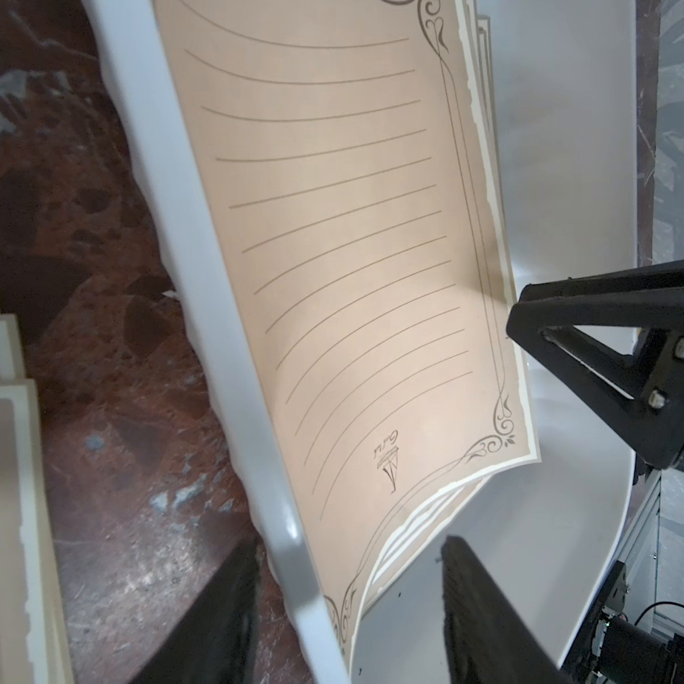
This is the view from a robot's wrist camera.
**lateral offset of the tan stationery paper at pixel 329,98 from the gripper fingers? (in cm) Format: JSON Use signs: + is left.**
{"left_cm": 0.9}

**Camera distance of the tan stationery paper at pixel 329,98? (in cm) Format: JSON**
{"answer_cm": 15.4}

